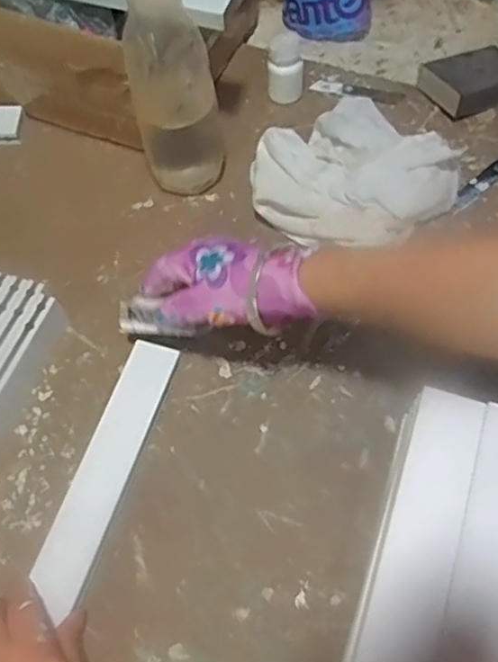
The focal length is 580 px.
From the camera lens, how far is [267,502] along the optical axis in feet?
1.47

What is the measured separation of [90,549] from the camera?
0.43 meters

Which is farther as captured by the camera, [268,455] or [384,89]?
[384,89]

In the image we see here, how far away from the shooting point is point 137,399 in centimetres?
48.3

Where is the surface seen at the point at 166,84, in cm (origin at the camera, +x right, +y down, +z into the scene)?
(-6.7, -20.1, 48.9)

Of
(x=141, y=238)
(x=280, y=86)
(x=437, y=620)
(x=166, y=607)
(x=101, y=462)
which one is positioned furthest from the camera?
(x=280, y=86)

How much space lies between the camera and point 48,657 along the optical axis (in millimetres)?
350

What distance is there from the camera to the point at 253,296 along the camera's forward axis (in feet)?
1.33

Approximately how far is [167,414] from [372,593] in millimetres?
226

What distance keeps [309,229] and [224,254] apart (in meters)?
0.15

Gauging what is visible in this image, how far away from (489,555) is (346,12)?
2.040 ft

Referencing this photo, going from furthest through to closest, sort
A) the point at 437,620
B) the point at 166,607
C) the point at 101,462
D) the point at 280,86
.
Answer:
the point at 280,86 → the point at 101,462 → the point at 166,607 → the point at 437,620

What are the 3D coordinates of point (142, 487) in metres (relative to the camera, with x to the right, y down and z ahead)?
(-0.083, 0.124, 0.455)

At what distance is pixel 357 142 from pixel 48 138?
0.33 m

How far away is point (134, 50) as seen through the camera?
1.572ft

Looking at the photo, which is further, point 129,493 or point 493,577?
point 129,493

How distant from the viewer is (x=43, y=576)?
42.1cm

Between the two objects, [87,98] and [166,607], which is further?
[87,98]

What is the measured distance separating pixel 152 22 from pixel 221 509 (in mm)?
378

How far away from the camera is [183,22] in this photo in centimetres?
46.8

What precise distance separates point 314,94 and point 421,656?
0.56 meters

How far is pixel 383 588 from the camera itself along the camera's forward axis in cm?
32.8

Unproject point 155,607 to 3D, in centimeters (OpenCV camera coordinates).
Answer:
(-6.8, 20.2, 41.7)
